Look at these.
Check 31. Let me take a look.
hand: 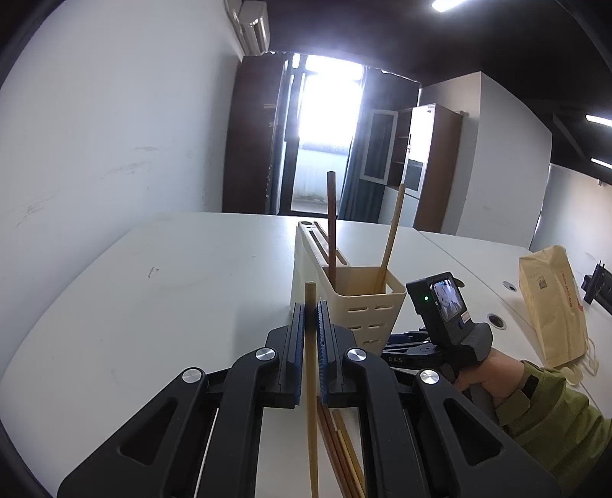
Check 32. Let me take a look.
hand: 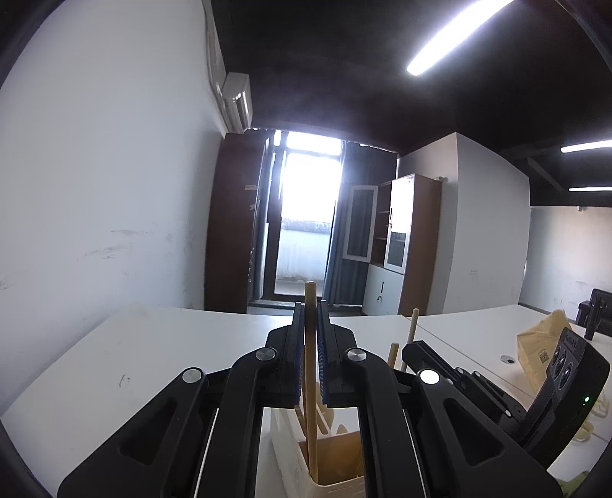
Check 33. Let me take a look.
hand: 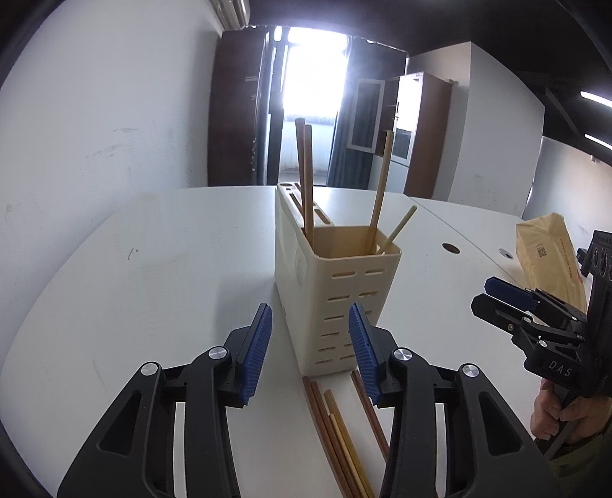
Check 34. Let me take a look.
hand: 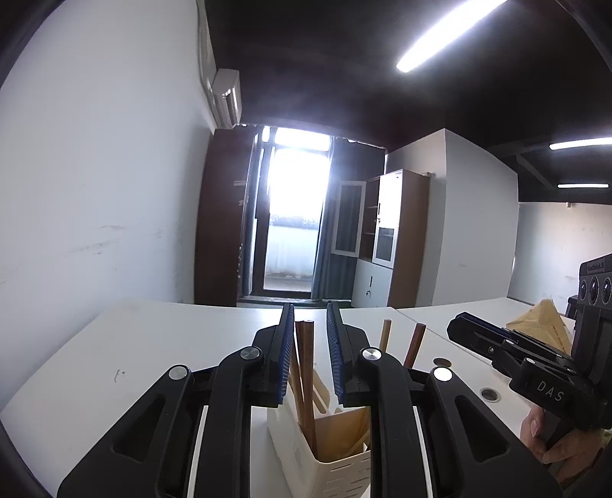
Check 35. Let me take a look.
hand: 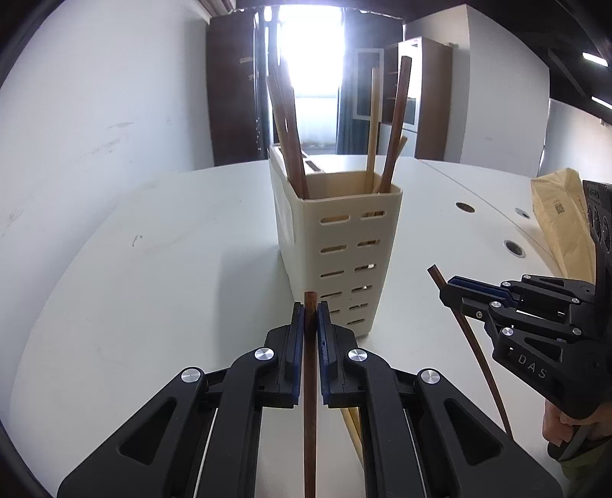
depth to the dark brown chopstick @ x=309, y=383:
10.7 cm
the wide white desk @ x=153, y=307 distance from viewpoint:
27.0 cm
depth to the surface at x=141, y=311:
26.3 cm
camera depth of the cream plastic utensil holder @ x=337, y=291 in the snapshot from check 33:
17.4 cm
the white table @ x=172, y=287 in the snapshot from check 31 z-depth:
41.3 cm
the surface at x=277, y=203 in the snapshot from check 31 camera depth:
317.2 cm
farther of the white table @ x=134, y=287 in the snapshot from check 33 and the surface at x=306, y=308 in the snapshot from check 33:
The white table @ x=134, y=287 in the snapshot from check 33
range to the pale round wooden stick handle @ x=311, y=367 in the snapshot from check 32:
11.3 cm
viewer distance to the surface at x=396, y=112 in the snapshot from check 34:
236.7 cm
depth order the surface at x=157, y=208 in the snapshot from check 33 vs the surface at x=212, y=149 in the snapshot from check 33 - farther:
The surface at x=212, y=149 in the snapshot from check 33
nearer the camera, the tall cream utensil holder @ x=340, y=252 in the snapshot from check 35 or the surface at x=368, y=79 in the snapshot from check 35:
The tall cream utensil holder @ x=340, y=252 in the snapshot from check 35
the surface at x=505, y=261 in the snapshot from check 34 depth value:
225.5 cm
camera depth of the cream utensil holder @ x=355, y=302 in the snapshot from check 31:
19.1 cm
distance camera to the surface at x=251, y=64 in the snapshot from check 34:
176.2 cm
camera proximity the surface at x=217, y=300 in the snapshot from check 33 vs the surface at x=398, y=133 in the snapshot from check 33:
The surface at x=217, y=300 in the snapshot from check 33
